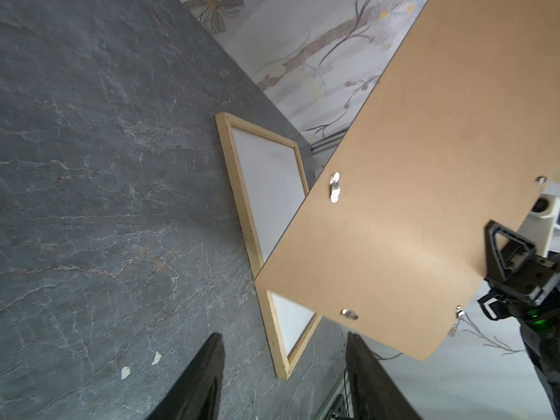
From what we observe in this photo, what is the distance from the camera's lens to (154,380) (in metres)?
0.233

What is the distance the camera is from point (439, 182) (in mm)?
248

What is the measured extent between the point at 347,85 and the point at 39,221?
739 mm

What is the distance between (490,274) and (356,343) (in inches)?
13.49

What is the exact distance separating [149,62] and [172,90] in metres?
0.039

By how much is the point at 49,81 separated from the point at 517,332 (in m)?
1.008

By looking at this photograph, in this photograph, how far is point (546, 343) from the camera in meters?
0.315

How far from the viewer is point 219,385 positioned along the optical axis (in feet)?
0.290

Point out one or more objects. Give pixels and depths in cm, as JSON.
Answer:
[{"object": "brown backing panel", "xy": [434, 182], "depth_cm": 24.6}, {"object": "plain white sheet", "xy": [267, 182], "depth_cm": 52.6}]

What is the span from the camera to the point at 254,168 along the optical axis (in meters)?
0.490

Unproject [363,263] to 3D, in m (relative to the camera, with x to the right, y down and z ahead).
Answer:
(0.089, 0.053, 0.247)

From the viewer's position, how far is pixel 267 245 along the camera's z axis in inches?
18.44

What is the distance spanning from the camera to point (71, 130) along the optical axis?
0.218 m

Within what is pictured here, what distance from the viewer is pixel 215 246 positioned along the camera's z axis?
344 millimetres

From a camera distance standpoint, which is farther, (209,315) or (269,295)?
(269,295)

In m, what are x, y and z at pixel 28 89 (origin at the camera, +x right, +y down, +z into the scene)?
(-0.207, -0.093, 0.198)

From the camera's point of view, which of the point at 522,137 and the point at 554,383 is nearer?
the point at 522,137

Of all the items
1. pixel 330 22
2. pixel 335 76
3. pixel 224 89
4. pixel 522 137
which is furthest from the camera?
pixel 335 76
